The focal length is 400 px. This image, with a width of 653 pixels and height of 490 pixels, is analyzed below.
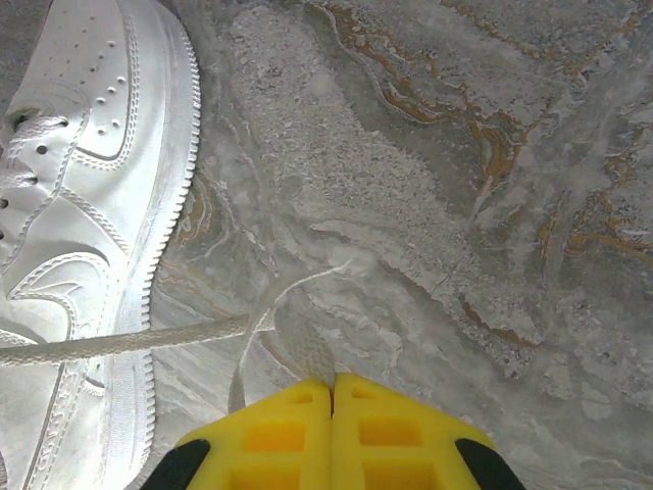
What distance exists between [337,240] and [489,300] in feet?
0.26

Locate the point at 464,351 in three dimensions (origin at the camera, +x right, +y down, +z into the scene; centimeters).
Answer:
(6.4, 5.0, 18.7)

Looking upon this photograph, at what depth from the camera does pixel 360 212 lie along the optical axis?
20.1 cm

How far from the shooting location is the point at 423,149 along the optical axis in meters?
0.19

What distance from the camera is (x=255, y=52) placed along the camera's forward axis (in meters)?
0.22

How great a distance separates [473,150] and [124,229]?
16.8 centimetres

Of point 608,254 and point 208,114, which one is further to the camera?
point 208,114

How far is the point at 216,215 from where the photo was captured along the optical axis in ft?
0.73

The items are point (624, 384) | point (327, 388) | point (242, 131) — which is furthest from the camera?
point (242, 131)

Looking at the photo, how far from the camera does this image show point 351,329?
0.660ft

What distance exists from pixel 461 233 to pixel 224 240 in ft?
0.41

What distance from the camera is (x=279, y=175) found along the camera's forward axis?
0.696 ft

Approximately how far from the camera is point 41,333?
6.24 inches

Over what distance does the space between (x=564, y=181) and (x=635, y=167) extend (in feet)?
0.09

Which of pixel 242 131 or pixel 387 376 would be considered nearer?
pixel 387 376

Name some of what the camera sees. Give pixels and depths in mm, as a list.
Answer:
- sneaker (83, 204): 171 mm

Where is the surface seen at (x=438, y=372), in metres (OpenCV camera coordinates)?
(0.053, 0.061, 0.190)

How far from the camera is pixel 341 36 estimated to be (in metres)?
0.20
